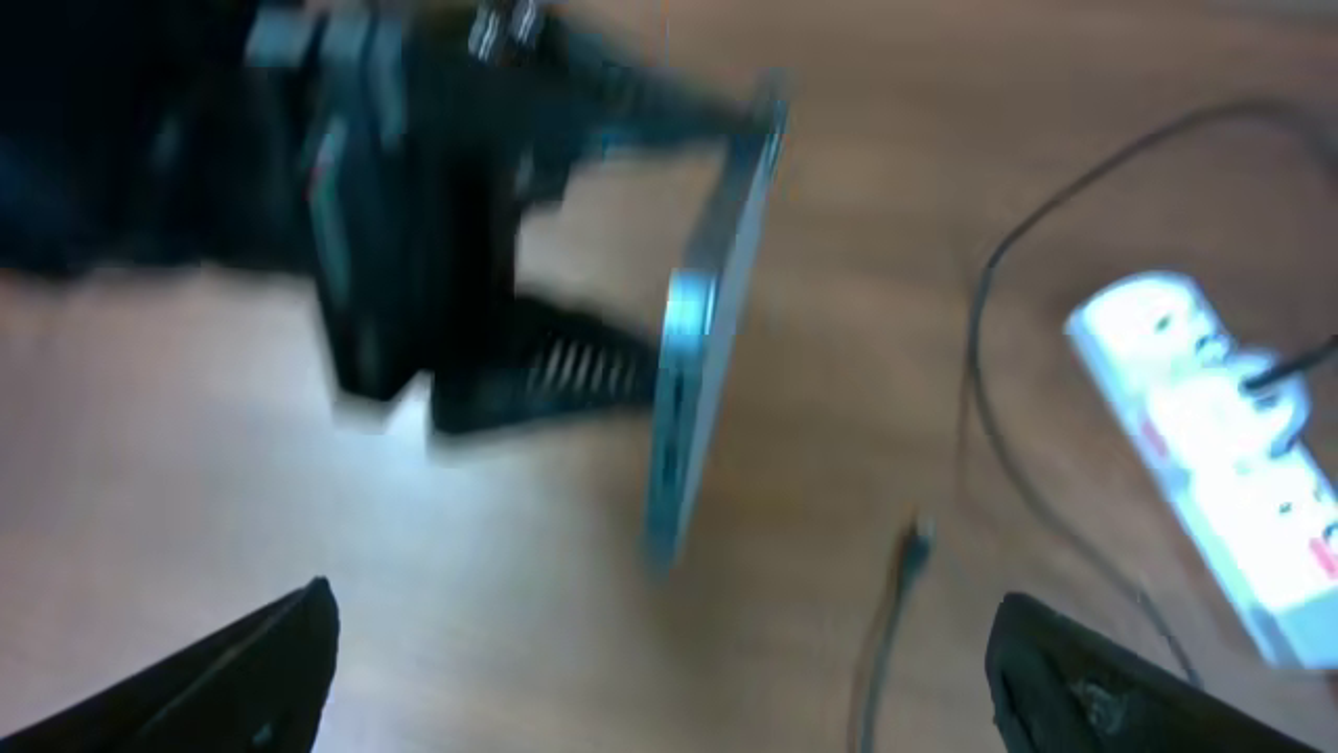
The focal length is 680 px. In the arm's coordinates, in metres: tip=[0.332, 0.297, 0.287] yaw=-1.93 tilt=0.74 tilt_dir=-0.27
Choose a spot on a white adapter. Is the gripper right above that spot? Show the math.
White adapter: pixel (1215, 431)
Going straight down, the gripper lands at: (706, 599)
Error right in the image ≈ 0.246 m
Error up in the image ≈ 0.078 m
Image right, in the arm's axes = (cos(yaw), sin(yaw)) = (cos(-1.93), sin(-1.93)) = (-0.352, -0.936)
Image up, in the arm's axes = (-sin(yaw), cos(yaw)) = (0.936, -0.352)
Move = error right × image right + error up × image up = 0.246 × (-0.352, -0.936) + 0.078 × (0.936, -0.352) = (-0.014, -0.258) m
Target = tip + move = (0.332, 0.297) + (-0.014, -0.258) = (0.318, 0.039) m
Distance to move = √((-0.014)² + (-0.258)²) = 0.258 m
Lined up (within 0.02 m)? 0.258 ≥ 0.02, so no
